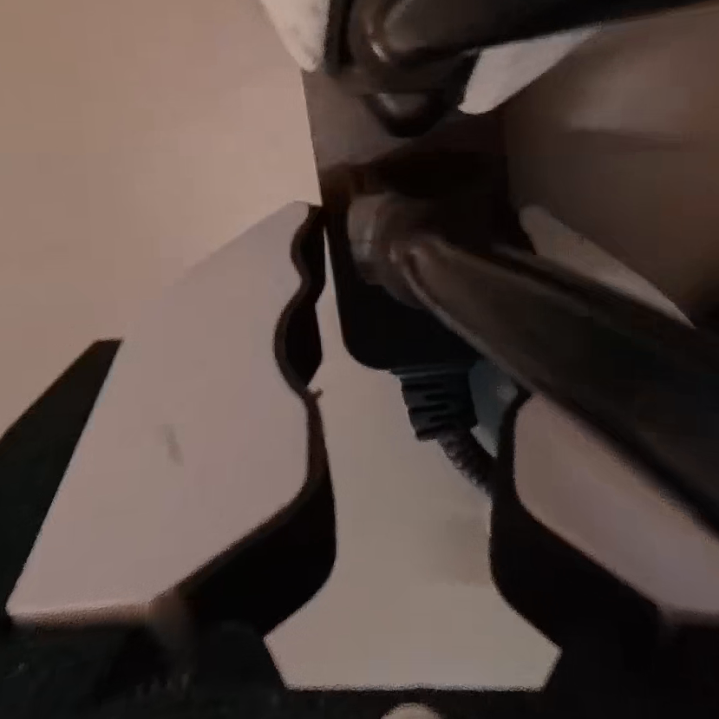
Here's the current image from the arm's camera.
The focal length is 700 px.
Please tell me the depth of pixel x=74, y=523 as seen from the camera. Use mm. Format: JSON
Answer:
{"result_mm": 74}
Identify whichever of pixel x=88, y=478 and pixel x=647, y=103 lies farther from the camera. Format: JSON
Answer:
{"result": "pixel x=647, y=103"}
Let me check the distance from pixel x=74, y=523 to pixel x=55, y=426. Use mm. Format: JSON
Answer:
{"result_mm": 15}
How far does the camera sit from pixel x=175, y=180 (mm)? Format: JSON
Answer:
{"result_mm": 174}
